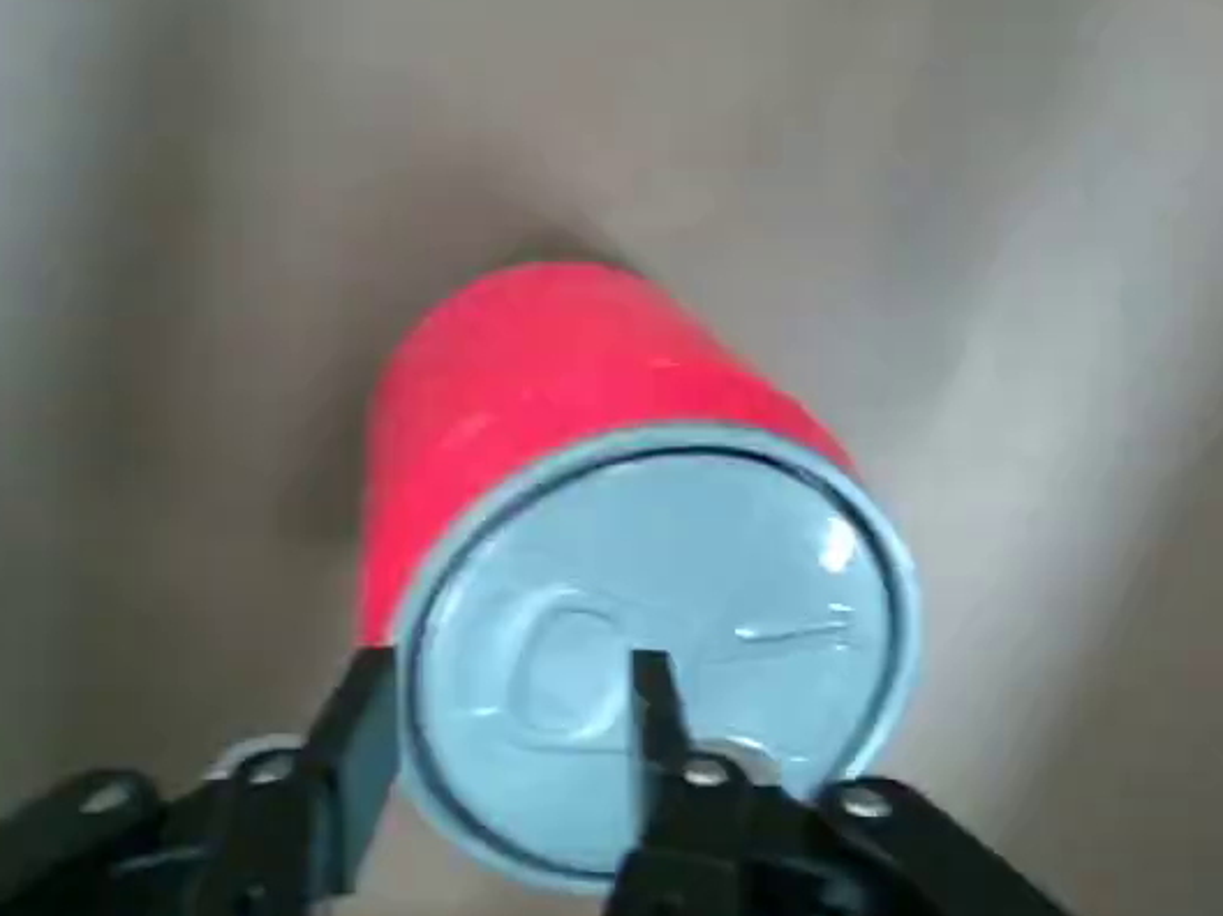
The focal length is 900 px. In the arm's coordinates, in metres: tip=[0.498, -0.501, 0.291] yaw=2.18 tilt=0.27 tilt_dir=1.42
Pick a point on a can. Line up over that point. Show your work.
Can: at (593, 493)
Spot straight below the gripper: (464, 463)
Error right in the picture ≈ 0.034 m
Error up in the picture ≈ -0.003 m
Picture right, in the arm's axes = (cos(yaw), sin(yaw)) = (cos(2.18), sin(2.18)) = (-0.572, 0.820)
Picture up, in the arm's axes = (-sin(yaw), cos(yaw)) = (-0.820, -0.572)
Move = error right × picture right + error up × picture up = 0.034 × (-0.572, 0.820) + (-0.003) × (-0.820, -0.572) = (-0.017, 0.030) m
Target = tip + move = (0.498, -0.501) + (-0.017, 0.030) = (0.481, -0.471) m
Distance to move = √((-0.017)² + 0.030²) = 0.034 m
Lined up already (within 0.02 m)? 0.034 ≥ 0.02, so no
